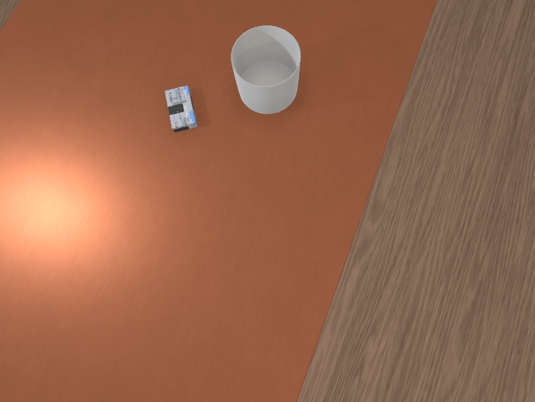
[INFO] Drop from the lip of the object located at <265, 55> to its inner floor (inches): 3.9
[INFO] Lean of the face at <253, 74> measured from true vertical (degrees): 90
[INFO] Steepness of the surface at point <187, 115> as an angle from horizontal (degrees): 0
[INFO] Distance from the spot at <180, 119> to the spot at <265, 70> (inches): 7.8
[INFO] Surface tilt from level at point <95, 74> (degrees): 0
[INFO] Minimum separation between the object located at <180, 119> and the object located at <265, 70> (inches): 3.8
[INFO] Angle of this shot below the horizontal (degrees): 77
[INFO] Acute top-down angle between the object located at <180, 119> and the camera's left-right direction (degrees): 76
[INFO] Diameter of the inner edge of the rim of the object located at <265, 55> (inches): 4.7
